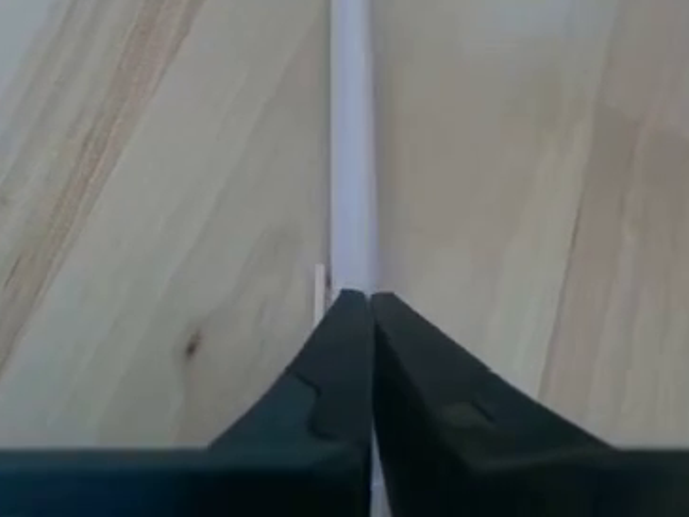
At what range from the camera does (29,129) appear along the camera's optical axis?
0.372 ft

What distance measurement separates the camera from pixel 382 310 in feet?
0.316

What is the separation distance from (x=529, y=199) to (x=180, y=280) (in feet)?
0.233

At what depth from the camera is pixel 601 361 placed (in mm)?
118

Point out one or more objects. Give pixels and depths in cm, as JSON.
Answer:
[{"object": "pale pen", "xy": [350, 112], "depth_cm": 12.3}]

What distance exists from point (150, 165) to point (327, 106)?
0.038 meters

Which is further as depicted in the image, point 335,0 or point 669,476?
point 335,0

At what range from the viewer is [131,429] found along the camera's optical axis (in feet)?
0.333

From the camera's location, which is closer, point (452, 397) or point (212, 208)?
point (452, 397)

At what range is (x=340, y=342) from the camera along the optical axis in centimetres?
8.3

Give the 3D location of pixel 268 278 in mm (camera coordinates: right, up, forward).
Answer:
(-14, -4, 113)

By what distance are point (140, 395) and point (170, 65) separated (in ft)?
0.216

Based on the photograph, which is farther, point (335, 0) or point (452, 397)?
point (335, 0)

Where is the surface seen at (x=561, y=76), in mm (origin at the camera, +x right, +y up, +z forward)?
(48, 41, 136)

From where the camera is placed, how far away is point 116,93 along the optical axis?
0.118 meters

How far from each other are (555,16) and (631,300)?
0.067 meters

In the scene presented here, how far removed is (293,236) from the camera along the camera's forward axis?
11.6 cm

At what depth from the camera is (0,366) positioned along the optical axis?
10.1 cm
